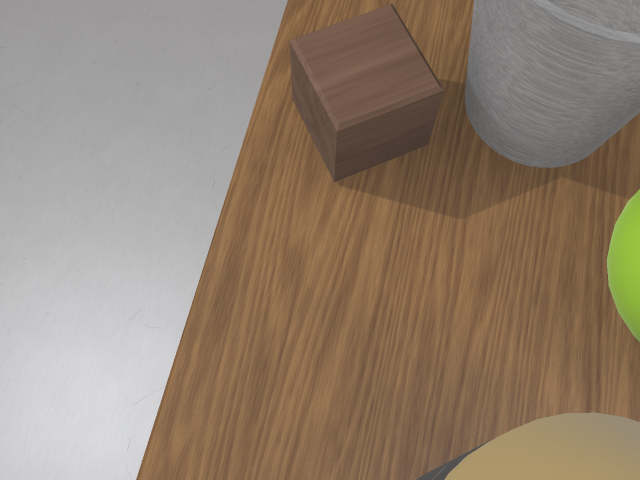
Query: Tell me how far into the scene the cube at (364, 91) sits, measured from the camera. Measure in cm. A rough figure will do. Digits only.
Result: 24
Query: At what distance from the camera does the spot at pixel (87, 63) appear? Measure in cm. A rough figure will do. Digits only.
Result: 116
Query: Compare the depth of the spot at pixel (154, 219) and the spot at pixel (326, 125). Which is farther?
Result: spot at pixel (154, 219)
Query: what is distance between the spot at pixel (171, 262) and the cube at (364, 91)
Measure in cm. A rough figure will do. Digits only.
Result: 83
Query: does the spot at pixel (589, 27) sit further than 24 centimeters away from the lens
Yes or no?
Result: No.
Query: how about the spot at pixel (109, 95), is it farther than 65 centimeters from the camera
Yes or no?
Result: Yes.
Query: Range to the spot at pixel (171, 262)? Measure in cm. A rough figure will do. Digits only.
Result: 103
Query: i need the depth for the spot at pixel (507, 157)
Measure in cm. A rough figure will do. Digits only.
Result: 27
